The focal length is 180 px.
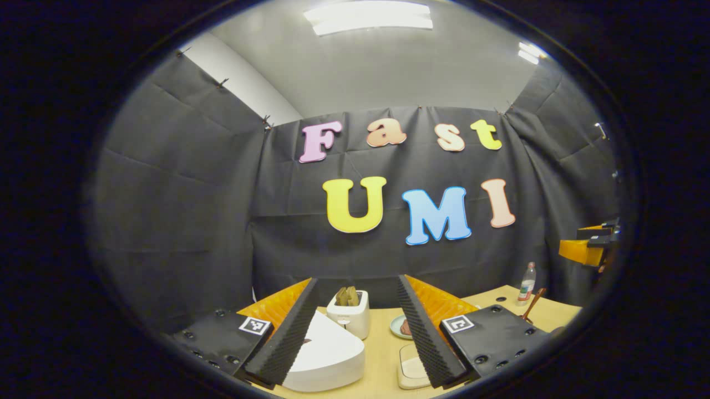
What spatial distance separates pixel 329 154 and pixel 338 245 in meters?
0.65

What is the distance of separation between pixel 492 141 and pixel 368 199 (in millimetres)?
945

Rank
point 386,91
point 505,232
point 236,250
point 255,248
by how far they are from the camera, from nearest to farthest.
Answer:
1. point 505,232
2. point 236,250
3. point 255,248
4. point 386,91

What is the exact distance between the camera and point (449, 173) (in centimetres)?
87.3

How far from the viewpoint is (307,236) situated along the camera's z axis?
0.95 meters

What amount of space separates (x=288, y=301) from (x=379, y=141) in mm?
1086

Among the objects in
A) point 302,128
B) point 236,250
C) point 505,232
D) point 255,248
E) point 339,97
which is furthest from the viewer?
point 339,97

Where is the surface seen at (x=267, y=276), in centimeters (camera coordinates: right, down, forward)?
(-55.0, 52.8, 91.7)

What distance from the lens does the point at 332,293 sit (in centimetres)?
84.1

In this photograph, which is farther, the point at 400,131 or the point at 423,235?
the point at 400,131

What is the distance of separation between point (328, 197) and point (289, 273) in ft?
1.83

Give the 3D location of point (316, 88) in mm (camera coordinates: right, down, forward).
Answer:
(-663, -2165, 2364)

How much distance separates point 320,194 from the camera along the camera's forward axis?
101.7 cm

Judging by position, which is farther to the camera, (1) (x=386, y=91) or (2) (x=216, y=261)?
(1) (x=386, y=91)

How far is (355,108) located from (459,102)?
1.82 meters

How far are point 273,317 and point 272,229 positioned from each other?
1048mm

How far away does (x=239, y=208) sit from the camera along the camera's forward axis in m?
0.98

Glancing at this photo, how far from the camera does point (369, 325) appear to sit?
568 mm

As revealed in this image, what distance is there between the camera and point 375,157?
101.2cm

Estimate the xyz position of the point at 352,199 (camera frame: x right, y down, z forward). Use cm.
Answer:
(-1.8, -1.3, 96.9)

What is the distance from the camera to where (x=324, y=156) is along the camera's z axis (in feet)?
3.66

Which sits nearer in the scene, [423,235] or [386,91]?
[423,235]

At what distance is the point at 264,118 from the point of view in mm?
1335
